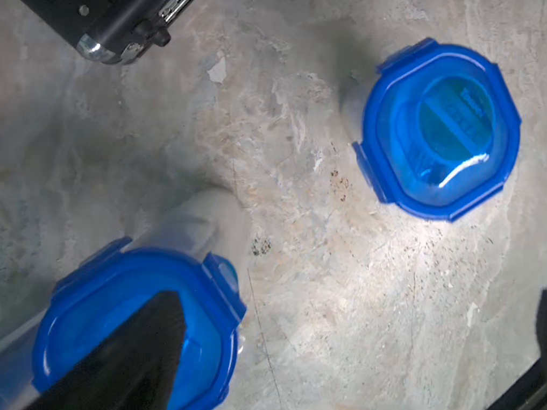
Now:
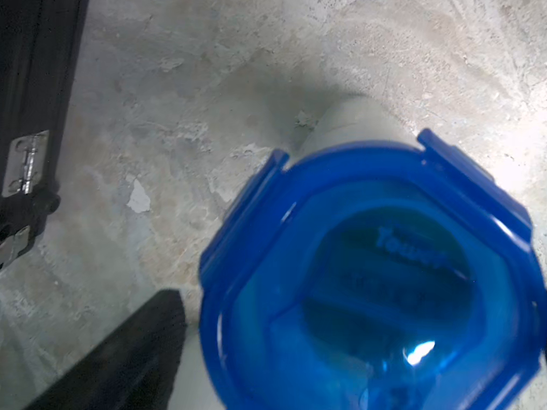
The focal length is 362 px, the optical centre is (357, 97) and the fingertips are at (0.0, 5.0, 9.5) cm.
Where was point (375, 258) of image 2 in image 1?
[458, 99]
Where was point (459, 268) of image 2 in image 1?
[489, 122]
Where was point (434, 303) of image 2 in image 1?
[474, 132]
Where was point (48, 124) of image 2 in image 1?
out of view
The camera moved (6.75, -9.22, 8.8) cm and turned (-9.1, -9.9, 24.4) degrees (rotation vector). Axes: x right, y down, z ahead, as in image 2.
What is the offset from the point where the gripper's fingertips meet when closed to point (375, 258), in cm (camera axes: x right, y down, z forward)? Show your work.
In image 1: (458, 99)
Lens distortion: small
Corrected for the turn = (458, 99) rotated by (9.1, 9.9, -24.4) degrees = (509, -19)
Parallax in y = -19 - 258 = -277 px
Pixels from centre = -19 - 97 = -116 px
Depth = (focal length · move down - pixels from centre · move ahead) / parallax = (362 · (-9.22) - (-116) · 8.8) / (-277) = (-3337.64 - (-1020.8)) / (-277) = -2316.84 / (-277) = 8.4 cm
Right of the camera ≈ 0.4 cm
Down from the camera ≈ 3.5 cm
Offset = (right, down, depth) - fingertips = (0.4, 3.5, 8.4) - (0.0, 5.0, 9.5) = (0.4, -1.5, -1.1) cm
Between the fingers? no
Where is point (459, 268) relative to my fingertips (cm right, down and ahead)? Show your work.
In image 1: (489, 122)
Lens distortion: small
Corrected for the turn = (489, 122) rotated by (9.1, 9.9, -24.4) degrees = (552, -11)
Parallax in y = -11 - 268 = -279 px
Pixels from centre = -11 - 97 = -108 px
Depth = (focal length · move down - pixels from centre · move ahead) / parallax = (362 · (-9.22) - (-108) · 8.8) / (-279) = (-3337.64 - (-950.4)) / (-279) = -2387.24 / (-279) = 8.6 cm
Right of the camera ≈ 2.4 cm
Down from the camera ≈ 3.8 cm
Offset = (right, down, depth) - fingertips = (2.4, 3.8, 8.6) - (0.0, 5.0, 9.5) = (2.4, -1.2, -0.9) cm
Between the fingers? maybe
